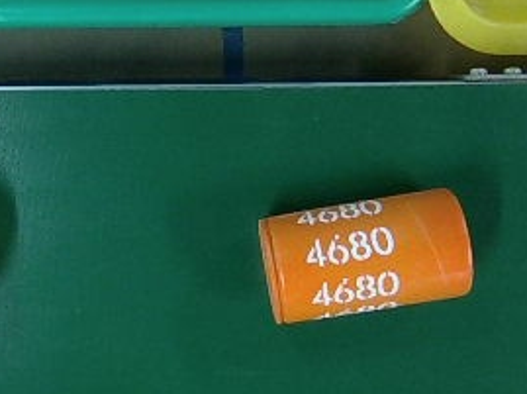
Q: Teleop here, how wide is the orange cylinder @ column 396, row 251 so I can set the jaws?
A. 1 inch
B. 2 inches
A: B
